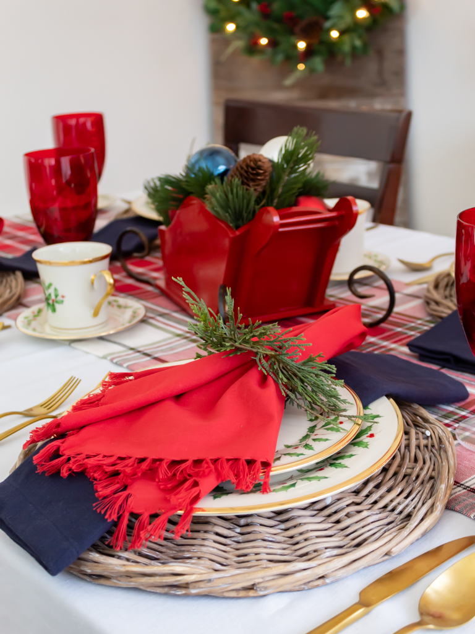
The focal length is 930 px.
<question>How far does the red cloth napkin near (180, 431) lie from the point of view of this shot?</question>
<answer>About 733 mm.</answer>
<question>Work out how far the wicker charger plate near (295, 532) is from the gold rimmed plate near (312, 433).</question>
<answer>About 106 mm.</answer>
<question>distance from camera to the wicker charger plate near (295, 532)?</question>
<answer>About 691 mm.</answer>
